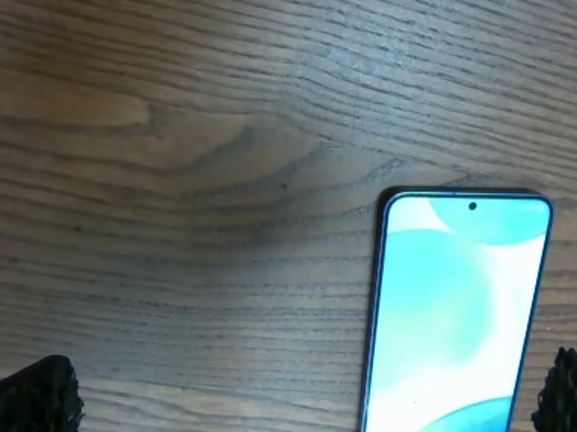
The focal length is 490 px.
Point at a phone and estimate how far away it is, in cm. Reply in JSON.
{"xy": [462, 237], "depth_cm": 20.7}
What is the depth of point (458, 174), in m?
0.21
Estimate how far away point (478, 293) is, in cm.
21.6
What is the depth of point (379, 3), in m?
0.18
